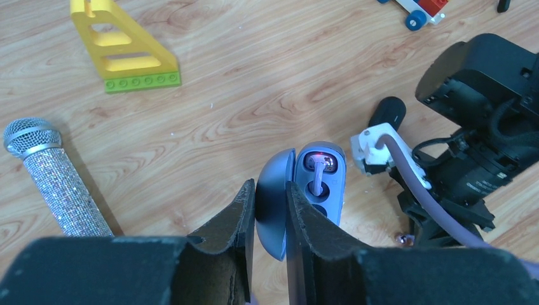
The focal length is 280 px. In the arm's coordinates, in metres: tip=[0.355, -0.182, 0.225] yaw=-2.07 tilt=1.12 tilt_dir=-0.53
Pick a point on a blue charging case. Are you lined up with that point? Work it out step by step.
Blue charging case: pixel (283, 169)
Spot straight below the gripper: (271, 187)
Error right in the picture: about 0.005 m
Error up in the picture: about 0.006 m
Picture right, in the arm's axes = (cos(yaw), sin(yaw)) = (cos(-2.07), sin(-2.07)) = (-0.479, -0.878)
Picture up, in the arm's axes = (-sin(yaw), cos(yaw)) = (0.878, -0.479)
Move = error right * picture right + error up * picture up = 0.005 * (-0.479, -0.878) + 0.006 * (0.878, -0.479) = (0.003, -0.007) m
Goal = tip + move = (0.355, -0.182) + (0.003, -0.007) = (0.358, -0.189) m
Length of the move = sqrt(0.003^2 + (-0.007)^2) = 0.008 m
Lined up (within 0.02 m)? 0.008 < 0.02, so yes
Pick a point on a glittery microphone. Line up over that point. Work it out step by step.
Glittery microphone: pixel (32, 141)
Spot straight below the gripper: (271, 187)
Error right in the picture: about -0.256 m
Error up in the picture: about 0.064 m
Picture right, in the arm's axes = (cos(yaw), sin(yaw)) = (cos(-2.07), sin(-2.07)) = (-0.479, -0.878)
Picture up, in the arm's axes = (-sin(yaw), cos(yaw)) = (0.878, -0.479)
Move = error right * picture right + error up * picture up = -0.256 * (-0.479, -0.878) + 0.064 * (0.878, -0.479) = (0.179, 0.194) m
Goal = tip + move = (0.355, -0.182) + (0.179, 0.194) = (0.534, 0.012) m
Length of the move = sqrt(0.179^2 + 0.194^2) = 0.264 m
Lined up before the move (within 0.02 m)? 0.264 >= 0.02, so no
